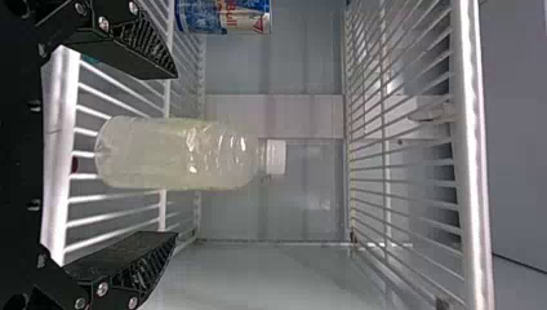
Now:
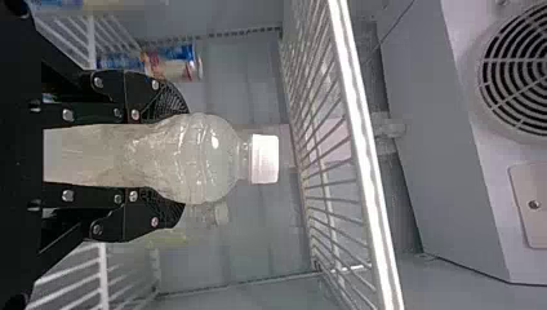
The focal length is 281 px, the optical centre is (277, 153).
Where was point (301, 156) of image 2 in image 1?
[352, 129]
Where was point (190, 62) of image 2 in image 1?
[265, 14]
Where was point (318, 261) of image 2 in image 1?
[354, 233]
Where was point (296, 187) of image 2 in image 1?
[339, 159]
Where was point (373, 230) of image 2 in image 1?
[468, 186]
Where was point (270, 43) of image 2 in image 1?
[334, 9]
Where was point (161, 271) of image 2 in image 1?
[201, 219]
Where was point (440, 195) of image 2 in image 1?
[495, 185]
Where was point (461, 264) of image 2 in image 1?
[506, 255]
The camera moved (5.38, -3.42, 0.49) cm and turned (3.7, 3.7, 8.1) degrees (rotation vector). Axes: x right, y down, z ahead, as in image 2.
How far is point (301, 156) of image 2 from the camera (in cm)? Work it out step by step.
Same point in image 1: (352, 129)
Lens distortion: small
Without the rotation = (352, 129) rotated by (-3.7, -3.7, -8.1) degrees = (330, 139)
Parallax in x = 330 - 301 = 29 px
Pixels from centre = 330 - 277 = 53 px
Depth = (focal length * move right - pixels from centre * move ahead) / parallax = (281 * 5.38 - 53 * 0.49) / 29 = (1511.78 - 25.97) / 29 = 1485.81 / 29 = 51.2 cm
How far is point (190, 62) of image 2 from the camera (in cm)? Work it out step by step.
Same point in image 1: (265, 14)
Lens distortion: small
Without the rotation = (265, 14) rotated by (-3.7, -3.7, -8.1) degrees = (230, 39)
Parallax in x = 230 - 190 = 40 px
Pixels from centre = 230 - 277 = -47 px
Depth = (focal length * move right - pixels from centre * move ahead) / parallax = (281 * 5.38 - (-47) * 0.49) / 40 = (1511.78 - (-23.03)) / 40 = 1534.81 / 40 = 38.4 cm
